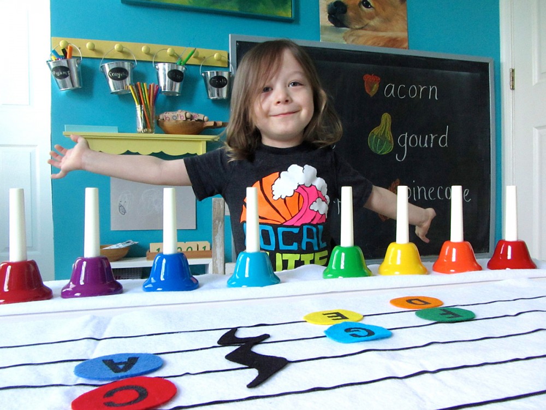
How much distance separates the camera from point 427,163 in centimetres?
203

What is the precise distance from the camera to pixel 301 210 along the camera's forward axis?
899 millimetres

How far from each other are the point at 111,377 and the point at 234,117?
801mm

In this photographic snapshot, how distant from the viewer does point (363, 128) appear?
1914 millimetres

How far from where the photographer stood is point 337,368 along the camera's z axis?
0.28 m

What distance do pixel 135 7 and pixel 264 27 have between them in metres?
0.54

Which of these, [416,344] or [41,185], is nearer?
[416,344]

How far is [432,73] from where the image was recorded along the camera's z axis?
2.02 metres

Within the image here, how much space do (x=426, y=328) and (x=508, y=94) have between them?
221 centimetres

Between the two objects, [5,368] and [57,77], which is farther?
[57,77]

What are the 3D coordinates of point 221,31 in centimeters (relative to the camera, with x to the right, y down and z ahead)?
(-22, -74, 182)

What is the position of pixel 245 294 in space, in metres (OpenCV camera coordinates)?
(-0.03, 0.10, 0.45)

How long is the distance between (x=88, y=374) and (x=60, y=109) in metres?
1.67

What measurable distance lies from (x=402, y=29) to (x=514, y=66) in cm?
65

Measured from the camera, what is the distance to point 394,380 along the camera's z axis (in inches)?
10.2

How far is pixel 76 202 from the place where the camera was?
1.71 metres

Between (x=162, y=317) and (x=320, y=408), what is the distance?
21 cm

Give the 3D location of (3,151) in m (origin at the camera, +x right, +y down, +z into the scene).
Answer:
(-1.23, -0.25, 1.93)

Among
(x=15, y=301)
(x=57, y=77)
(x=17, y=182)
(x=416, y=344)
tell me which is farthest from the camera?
(x=17, y=182)

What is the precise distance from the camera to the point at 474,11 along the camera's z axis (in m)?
2.16

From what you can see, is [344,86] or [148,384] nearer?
[148,384]

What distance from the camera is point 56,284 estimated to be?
0.54m

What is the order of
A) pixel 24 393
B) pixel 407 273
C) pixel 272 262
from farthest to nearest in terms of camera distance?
pixel 272 262 > pixel 407 273 > pixel 24 393
